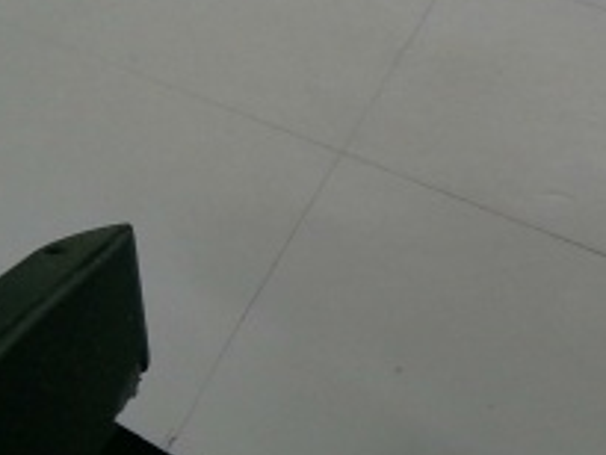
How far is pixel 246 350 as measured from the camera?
0.202 meters

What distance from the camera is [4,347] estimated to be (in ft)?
0.230

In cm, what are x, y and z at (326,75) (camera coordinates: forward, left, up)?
(23.8, -0.9, 5.6)

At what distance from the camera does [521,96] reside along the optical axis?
8.42 inches

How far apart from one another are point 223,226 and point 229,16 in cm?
9.3

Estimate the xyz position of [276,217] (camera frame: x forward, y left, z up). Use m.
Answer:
(0.218, 0.008, 0.004)

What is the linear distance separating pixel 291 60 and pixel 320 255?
0.081m

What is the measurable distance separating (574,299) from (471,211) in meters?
0.042

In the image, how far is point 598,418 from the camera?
0.167 m

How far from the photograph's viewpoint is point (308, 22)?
0.822 feet

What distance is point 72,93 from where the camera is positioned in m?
0.264

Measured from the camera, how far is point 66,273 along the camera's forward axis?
85mm

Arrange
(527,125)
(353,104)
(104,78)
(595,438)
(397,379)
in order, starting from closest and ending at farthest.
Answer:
(595,438)
(397,379)
(527,125)
(353,104)
(104,78)

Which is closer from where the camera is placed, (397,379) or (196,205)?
(397,379)

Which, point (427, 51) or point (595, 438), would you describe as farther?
point (427, 51)

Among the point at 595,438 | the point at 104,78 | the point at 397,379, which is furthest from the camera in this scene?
the point at 104,78

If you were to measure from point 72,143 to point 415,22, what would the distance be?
13.6cm

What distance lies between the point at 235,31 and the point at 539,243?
0.145m

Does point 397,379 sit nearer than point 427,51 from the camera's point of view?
Yes

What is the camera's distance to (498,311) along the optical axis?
186mm

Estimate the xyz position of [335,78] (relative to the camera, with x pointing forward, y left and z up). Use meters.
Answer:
(0.236, -0.013, 0.055)

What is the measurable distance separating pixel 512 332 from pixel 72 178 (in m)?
0.164

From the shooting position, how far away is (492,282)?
0.623 ft
